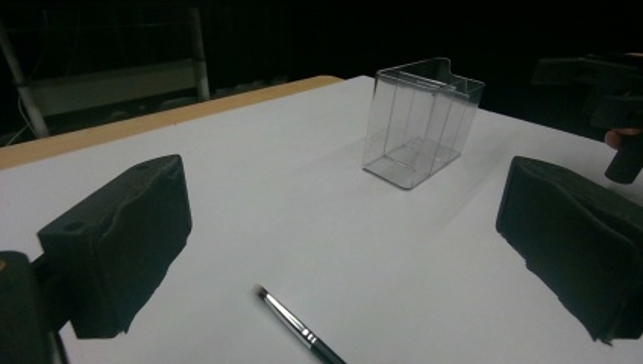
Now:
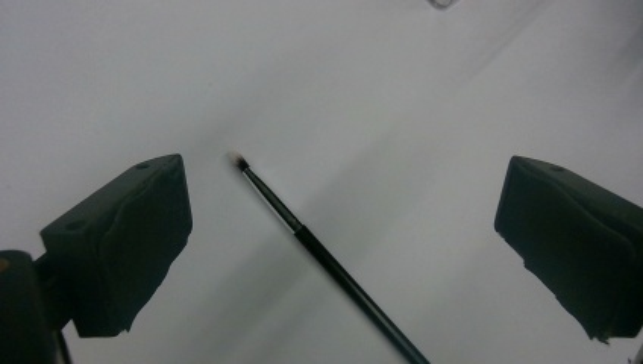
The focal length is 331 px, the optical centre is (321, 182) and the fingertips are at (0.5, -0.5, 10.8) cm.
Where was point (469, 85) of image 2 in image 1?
[443, 232]
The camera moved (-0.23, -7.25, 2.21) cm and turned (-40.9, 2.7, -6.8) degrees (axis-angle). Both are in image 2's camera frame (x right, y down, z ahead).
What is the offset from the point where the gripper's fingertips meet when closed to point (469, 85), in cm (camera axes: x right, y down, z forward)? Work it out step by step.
Same point in image 1: (443, 232)
Lens distortion: small
Without the rotation = (443, 232) rotated by (40.9, -2.7, 6.8) degrees = (450, -8)
Parallax in y = -8 - 85 = -93 px
Pixels from centre = -8 - 182 = -190 px
Depth = (focal length * move down - pixels from centre * move ahead) / parallax = (331 * (-7.25) - (-190) * 2.21) / (-93) = (-2399.75 - (-419.9)) / (-93) = -1979.85 / (-93) = 21.3 cm
Right of the camera = (x - centre x) * depth / focal length = (469 - 321) * 21.3 / 331 = 9.5 cm
Down from the camera = (y - centre y) * depth / focal length = (85 - 182) * 21.3 / 331 = -6.2 cm
From the fingertips = (right, down, depth) - fingertips = (9.5, -6.2, 21.3) - (0.5, -0.5, 10.8) = (9.0, -5.7, 10.5) cm
Between the fingers? no
